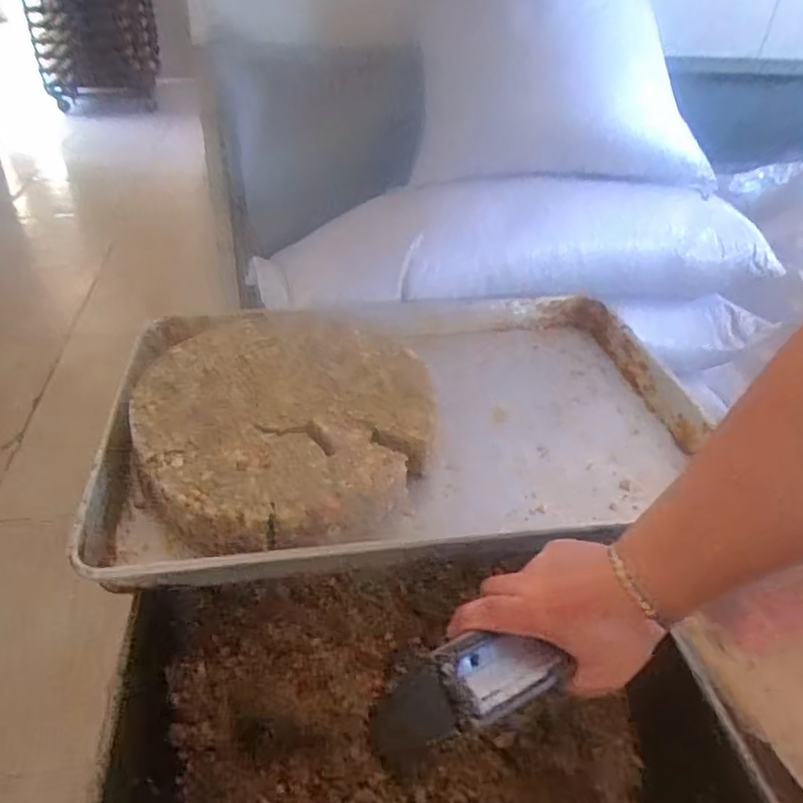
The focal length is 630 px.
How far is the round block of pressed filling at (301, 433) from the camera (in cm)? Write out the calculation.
Endpoints: (129, 429), (435, 429)
True size ≈ 31.9 cm
Apparent size = 435 − 129 = 306 px
Depth = focal length × true size ÷ apparent size = 630 × 31.9 ÷ 306 = 65.7 cm
